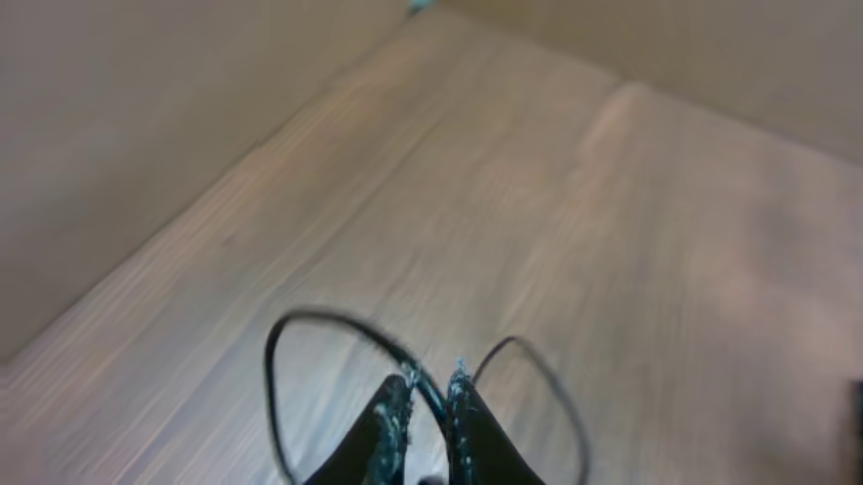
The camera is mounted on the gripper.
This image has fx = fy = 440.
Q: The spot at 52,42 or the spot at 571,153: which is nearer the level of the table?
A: The spot at 571,153 is lower.
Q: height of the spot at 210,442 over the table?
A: It's 0.000 metres up.
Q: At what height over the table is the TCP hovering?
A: The drop is 0.327 metres.
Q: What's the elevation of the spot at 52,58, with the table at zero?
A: It's 0.210 metres up.
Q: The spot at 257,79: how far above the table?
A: It's 0.088 metres up.
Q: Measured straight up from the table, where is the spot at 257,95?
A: It's 0.068 metres up.
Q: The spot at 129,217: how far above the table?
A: It's 0.044 metres up.
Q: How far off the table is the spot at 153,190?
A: It's 0.054 metres up.
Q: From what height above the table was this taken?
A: The camera is at 0.425 metres.
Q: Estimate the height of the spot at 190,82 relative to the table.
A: It's 0.133 metres up.
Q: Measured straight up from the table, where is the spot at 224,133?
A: Its height is 0.056 metres.
